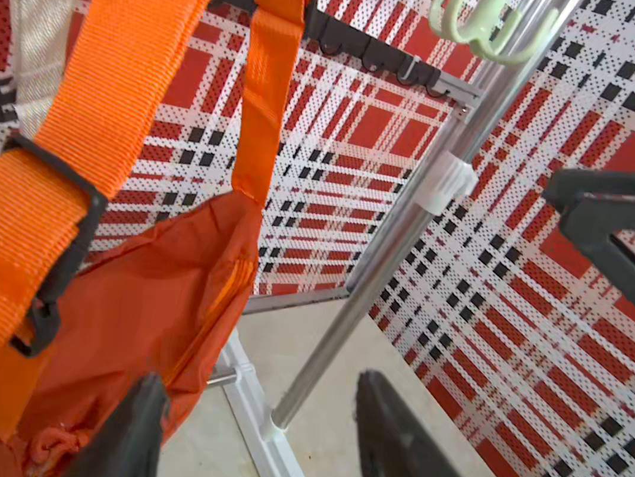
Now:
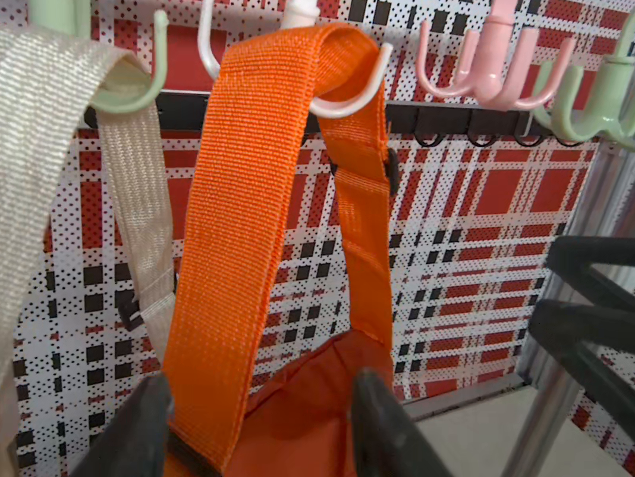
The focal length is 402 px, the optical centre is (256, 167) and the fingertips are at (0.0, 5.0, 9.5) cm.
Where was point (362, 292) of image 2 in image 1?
[251, 147]
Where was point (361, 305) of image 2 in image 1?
[246, 162]
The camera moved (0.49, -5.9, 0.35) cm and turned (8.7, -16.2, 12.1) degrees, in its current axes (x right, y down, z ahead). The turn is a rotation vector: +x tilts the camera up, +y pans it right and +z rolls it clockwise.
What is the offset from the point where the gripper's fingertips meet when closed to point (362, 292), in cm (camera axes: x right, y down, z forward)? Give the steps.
Same point in image 1: (251, 147)
Lens distortion: small, but non-square pixels can throw off triangulation
Depth by eye: about 27.8 cm
Right of the camera: about 7.4 cm
Down from the camera: about 8.1 cm
From the fingertips = (right, down, depth) - fingertips = (7.4, 8.1, 27.8) - (0.0, 5.0, 9.5) = (7.4, 3.1, 18.3) cm
If I closed now, would that point be between the fingertips? no
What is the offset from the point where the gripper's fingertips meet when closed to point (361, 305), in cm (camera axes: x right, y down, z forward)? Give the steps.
Same point in image 1: (246, 162)
Lens distortion: small, but non-square pixels can throw off triangulation
Depth by eye: about 28.8 cm
Right of the camera: about 7.5 cm
Down from the camera: about 9.3 cm
From the fingertips = (right, down, depth) - fingertips = (7.5, 9.3, 28.8) - (0.0, 5.0, 9.5) = (7.5, 4.3, 19.3) cm
If I closed now, would that point be between the fingertips? no
